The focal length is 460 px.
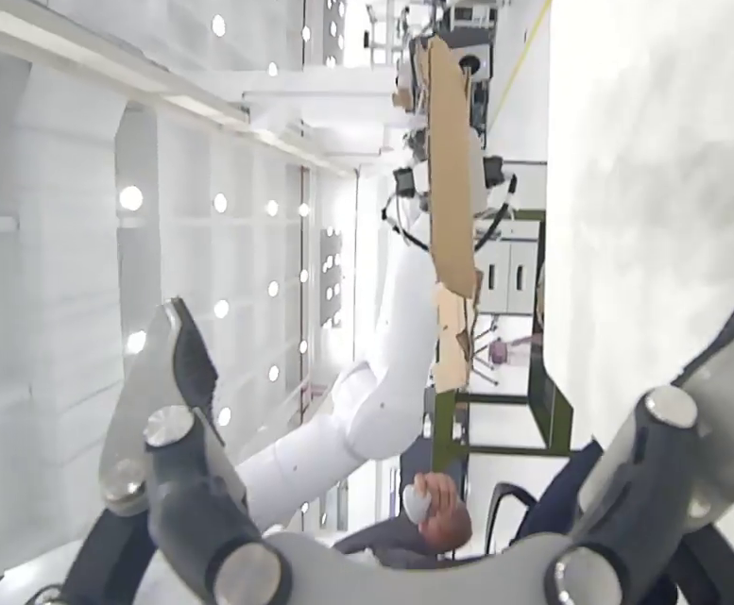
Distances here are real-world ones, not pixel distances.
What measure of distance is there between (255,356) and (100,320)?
2.307m

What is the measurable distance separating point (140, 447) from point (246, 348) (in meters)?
6.988

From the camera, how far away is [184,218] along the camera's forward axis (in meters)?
5.697

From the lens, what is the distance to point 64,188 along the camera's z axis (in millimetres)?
4489

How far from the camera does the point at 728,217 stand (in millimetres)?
234

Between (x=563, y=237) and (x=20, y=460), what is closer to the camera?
(x=563, y=237)

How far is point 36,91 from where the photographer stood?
406.2 cm

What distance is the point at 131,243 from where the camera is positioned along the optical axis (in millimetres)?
5377

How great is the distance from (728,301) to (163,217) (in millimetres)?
5882

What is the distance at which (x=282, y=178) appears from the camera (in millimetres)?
7181

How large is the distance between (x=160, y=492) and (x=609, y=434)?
1.547 ft

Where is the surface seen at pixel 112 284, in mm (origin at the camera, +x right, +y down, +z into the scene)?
(-2701, -207, 5104)

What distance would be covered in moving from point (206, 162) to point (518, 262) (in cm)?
514.8

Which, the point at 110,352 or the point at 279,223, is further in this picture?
the point at 279,223

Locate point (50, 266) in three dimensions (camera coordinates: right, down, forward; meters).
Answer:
(-2.960, -0.347, 4.508)

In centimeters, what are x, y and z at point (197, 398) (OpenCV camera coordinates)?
(-3.5, 2.0, 10.0)

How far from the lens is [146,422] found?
93 millimetres

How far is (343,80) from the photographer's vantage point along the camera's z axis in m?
5.085

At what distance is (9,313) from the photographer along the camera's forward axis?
167.57 inches

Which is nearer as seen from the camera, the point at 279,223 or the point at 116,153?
the point at 116,153

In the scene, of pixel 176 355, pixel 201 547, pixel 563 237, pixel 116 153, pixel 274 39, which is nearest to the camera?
pixel 201 547

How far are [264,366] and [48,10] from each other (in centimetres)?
500.2

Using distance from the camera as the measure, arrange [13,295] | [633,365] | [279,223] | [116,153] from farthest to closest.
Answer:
[279,223]
[116,153]
[13,295]
[633,365]
